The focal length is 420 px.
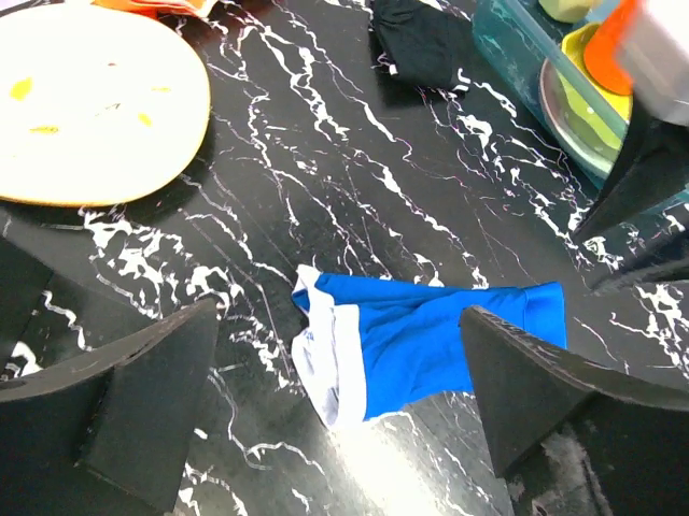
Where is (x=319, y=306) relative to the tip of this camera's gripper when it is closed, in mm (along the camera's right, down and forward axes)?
(-18, 14, 165)

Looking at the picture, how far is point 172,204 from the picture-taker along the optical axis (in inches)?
13.75

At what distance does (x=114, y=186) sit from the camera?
0.32 m

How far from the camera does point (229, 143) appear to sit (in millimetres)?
379

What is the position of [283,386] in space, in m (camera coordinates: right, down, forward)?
(-0.047, 0.095, 0.318)

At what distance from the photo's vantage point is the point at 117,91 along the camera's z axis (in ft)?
1.19

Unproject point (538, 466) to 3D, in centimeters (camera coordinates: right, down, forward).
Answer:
(4.2, 4.5, 9.1)

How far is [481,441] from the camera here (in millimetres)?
334

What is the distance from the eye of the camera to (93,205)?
311 mm

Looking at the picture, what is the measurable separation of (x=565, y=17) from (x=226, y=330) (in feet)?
1.75

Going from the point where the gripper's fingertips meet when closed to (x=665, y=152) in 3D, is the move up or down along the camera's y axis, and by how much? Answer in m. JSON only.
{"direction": "up", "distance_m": 0.074}

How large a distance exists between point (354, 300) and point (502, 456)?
22.0cm

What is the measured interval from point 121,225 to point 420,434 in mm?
290

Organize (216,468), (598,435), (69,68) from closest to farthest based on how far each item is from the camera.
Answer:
(598,435), (216,468), (69,68)

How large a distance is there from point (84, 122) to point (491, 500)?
1.475 feet

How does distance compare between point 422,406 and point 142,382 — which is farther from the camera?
point 422,406

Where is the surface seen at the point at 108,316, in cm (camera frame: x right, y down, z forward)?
(-17.8, 4.1, 31.1)

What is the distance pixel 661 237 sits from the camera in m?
0.44

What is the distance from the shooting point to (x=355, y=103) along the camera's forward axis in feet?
1.38

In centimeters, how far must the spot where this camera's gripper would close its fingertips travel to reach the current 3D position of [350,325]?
16.0

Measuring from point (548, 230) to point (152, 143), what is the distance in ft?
1.23

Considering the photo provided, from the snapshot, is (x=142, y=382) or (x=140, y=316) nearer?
(x=142, y=382)

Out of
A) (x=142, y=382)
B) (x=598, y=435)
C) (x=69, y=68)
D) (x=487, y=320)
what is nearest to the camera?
(x=598, y=435)

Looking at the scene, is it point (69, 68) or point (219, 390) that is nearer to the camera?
point (219, 390)

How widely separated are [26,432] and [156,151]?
329mm

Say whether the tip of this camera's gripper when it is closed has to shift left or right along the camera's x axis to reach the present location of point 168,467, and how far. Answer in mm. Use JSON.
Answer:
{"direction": "left", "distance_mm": 45}

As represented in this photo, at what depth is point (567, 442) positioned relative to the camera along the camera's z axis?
0.08 m
